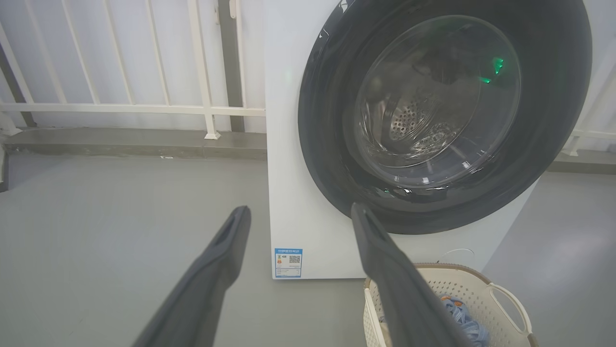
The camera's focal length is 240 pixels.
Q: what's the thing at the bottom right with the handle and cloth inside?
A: a cream laundry basket
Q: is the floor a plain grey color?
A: yes, the floor is plain grey.
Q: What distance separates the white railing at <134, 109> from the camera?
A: 1.201 m
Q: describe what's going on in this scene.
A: a white front-loading washing machine with a big dark round door stands on a grey floor, with white railings behind it. a light-colored basket with some blue fabric in it sits in front of the machine. two dark gripper fingers reach in from the bottom of the view.
